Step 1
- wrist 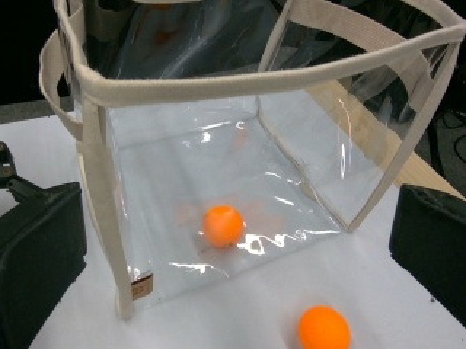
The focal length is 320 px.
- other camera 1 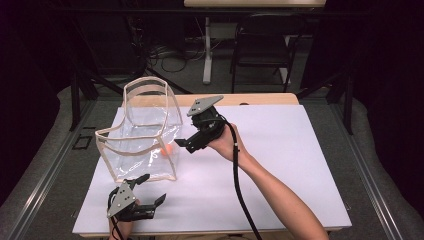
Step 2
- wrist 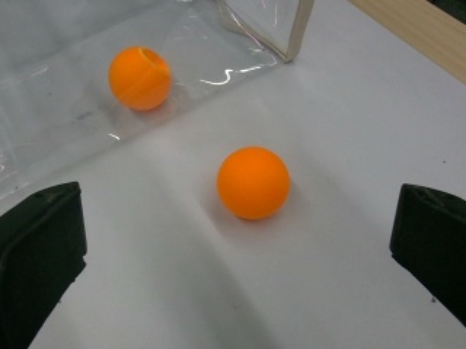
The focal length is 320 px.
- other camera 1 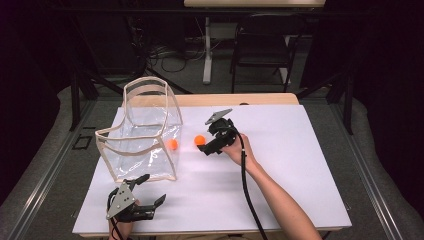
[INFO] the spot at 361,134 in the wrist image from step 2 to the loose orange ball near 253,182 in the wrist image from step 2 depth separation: 6 cm.
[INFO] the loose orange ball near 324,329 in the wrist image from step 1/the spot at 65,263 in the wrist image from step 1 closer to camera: The spot at 65,263 in the wrist image from step 1.
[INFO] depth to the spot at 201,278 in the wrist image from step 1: 29 cm.
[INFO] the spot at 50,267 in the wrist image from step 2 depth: 7 cm.
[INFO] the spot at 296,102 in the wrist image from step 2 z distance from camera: 23 cm.
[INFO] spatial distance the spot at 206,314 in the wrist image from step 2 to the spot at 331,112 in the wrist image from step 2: 16 cm.
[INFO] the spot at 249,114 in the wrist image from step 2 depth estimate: 22 cm.
